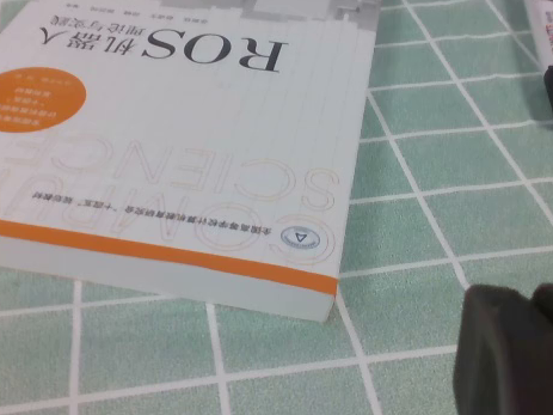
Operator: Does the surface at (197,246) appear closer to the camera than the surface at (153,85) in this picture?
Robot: yep
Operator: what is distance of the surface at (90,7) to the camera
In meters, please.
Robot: 0.391 m
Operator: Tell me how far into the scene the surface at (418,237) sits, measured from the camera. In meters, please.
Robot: 0.298 m
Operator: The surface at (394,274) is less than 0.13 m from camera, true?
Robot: nope
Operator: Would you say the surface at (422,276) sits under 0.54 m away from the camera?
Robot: yep
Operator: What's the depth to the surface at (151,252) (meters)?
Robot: 0.262 m
